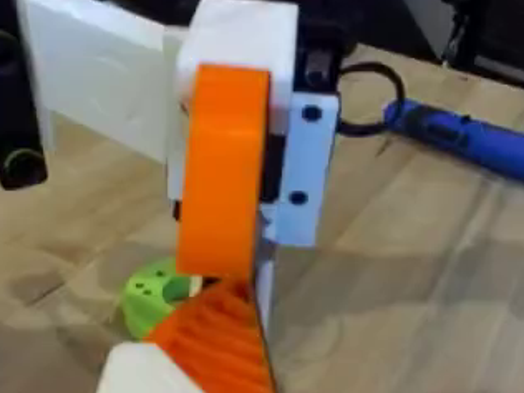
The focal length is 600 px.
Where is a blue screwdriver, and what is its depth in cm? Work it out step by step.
Position in the image: (521, 156)
Edges: (481, 164), (494, 125)
Apparent size = sqrt((494 - 481)**2 + (164 - 125)**2) = 41 px
Actual size ~ 4.3 cm
Depth = focal length * actual size / apparent size = 600 * 4.3 / 41 = 62.9 cm
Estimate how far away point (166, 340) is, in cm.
13.7
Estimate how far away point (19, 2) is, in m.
0.28
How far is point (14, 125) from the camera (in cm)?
30.9
